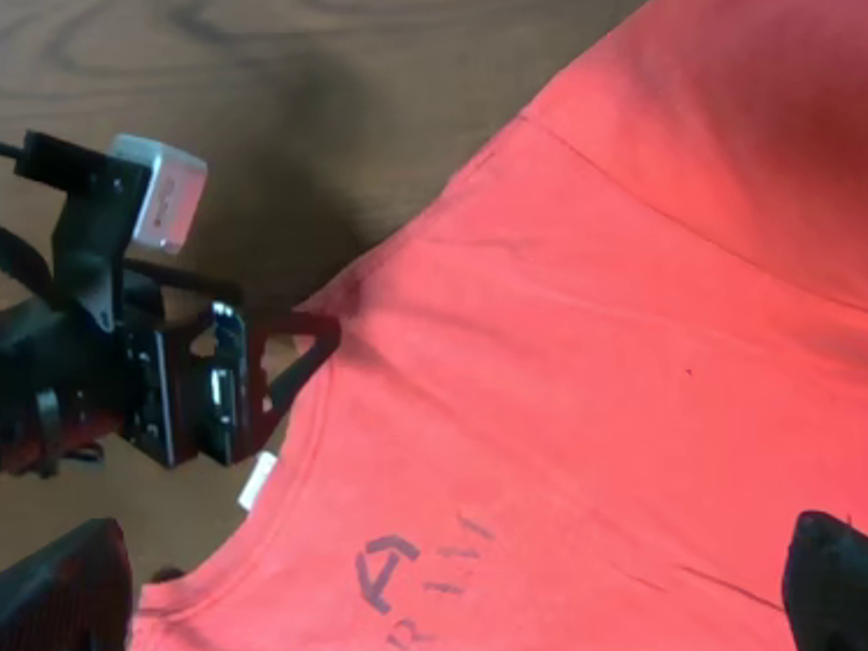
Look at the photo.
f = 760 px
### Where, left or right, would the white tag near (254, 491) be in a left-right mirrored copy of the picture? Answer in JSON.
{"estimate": "right"}

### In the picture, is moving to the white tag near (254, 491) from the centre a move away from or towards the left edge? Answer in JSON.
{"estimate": "towards"}

